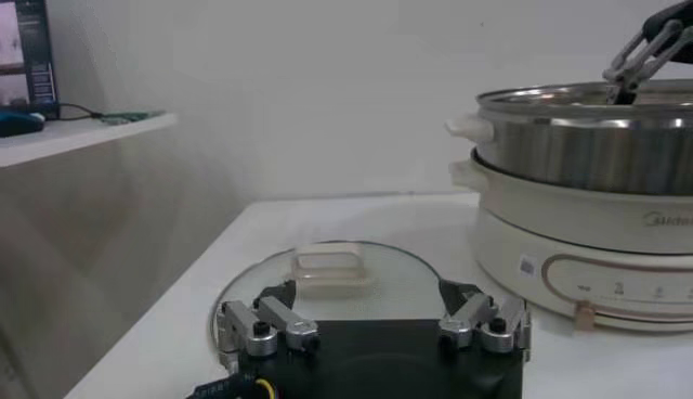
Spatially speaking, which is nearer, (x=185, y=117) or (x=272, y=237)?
(x=272, y=237)

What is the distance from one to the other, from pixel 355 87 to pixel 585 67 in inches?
16.92

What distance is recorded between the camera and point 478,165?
16.76 inches

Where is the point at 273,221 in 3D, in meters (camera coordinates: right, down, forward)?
(-0.142, 0.031, 0.694)

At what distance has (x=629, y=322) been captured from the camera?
337 mm

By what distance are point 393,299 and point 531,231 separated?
171 mm

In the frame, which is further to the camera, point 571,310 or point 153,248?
point 153,248

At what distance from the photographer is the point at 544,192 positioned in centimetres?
34.6

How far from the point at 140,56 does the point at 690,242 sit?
907 mm

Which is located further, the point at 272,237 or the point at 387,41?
the point at 387,41

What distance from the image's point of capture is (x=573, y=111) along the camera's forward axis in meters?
0.307

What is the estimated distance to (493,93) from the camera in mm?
489

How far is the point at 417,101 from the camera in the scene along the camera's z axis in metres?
0.711

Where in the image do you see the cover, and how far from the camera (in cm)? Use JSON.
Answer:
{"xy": [336, 277], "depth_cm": 42.5}

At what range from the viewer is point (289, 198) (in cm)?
81.1

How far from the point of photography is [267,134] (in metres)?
0.765

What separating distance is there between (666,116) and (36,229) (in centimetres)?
120.2

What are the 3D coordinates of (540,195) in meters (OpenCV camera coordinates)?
(0.192, -0.010, 0.351)
